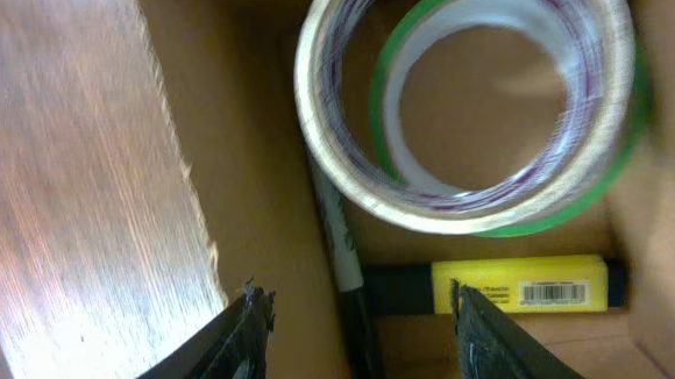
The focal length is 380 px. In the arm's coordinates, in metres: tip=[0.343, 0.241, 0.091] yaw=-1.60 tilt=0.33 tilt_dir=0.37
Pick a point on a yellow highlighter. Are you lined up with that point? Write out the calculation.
Yellow highlighter: at (570, 284)
Where the gripper would land: (390, 214)
Error right in the picture ≈ 0.082 m
Error up in the picture ≈ -0.025 m
Picture right, in the arm's axes = (cos(yaw), sin(yaw)) = (cos(-1.60), sin(-1.60)) = (-0.029, -1.000)
Picture up, in the arm's axes = (-sin(yaw), cos(yaw)) = (1.000, -0.029)
Move = error right × picture right + error up × picture up = 0.082 × (-0.029, -1.000) + (-0.025) × (1.000, -0.029) = (-0.027, -0.081) m
New position = tip + move = (0.343, 0.241) + (-0.027, -0.081) = (0.316, 0.160) m
Distance to move = √((-0.027)² + (-0.081)²) = 0.085 m
Lined up (within 0.02 m)? 0.085 ≥ 0.02, so no
